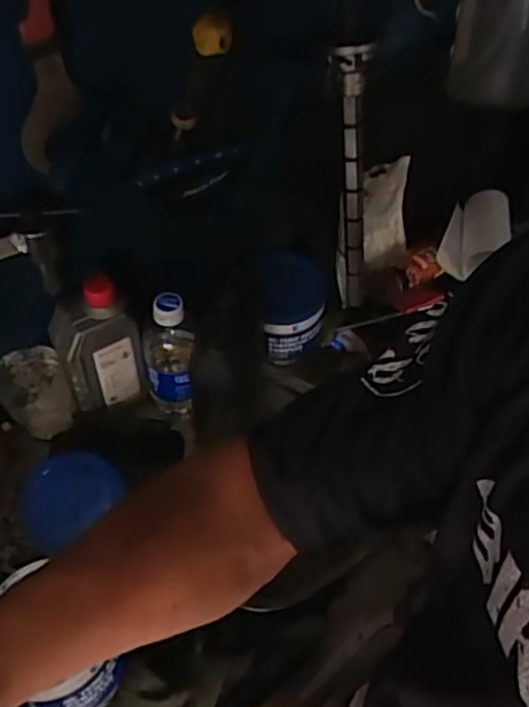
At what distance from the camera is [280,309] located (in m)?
0.737

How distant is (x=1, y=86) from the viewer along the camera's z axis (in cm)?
50.3

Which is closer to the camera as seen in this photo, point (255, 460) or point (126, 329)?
point (255, 460)

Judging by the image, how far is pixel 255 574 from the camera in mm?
394

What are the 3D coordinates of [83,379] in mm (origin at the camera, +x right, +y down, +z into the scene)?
(-186, 26, 687)

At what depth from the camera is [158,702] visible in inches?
21.69

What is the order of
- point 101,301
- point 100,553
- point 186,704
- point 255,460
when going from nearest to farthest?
1. point 100,553
2. point 255,460
3. point 186,704
4. point 101,301

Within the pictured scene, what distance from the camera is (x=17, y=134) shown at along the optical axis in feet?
1.761

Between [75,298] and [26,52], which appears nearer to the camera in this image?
[26,52]

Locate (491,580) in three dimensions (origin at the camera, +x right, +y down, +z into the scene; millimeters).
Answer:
(104, 104, 309)

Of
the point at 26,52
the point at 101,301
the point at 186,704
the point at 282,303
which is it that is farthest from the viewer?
the point at 282,303

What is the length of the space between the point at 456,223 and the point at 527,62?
39.5cm

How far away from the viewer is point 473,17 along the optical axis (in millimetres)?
407

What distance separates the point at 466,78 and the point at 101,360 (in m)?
0.437

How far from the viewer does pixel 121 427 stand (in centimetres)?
71.1

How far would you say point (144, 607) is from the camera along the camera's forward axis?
12.77 inches

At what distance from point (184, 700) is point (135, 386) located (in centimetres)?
31.7

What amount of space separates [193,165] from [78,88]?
11.8 centimetres

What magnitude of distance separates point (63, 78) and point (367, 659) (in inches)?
21.76

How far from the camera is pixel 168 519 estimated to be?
345 millimetres

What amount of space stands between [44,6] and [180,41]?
0.221m

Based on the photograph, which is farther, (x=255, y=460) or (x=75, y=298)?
(x=75, y=298)

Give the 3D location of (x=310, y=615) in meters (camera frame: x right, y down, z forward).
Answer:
(0.041, 0.234, 0.602)
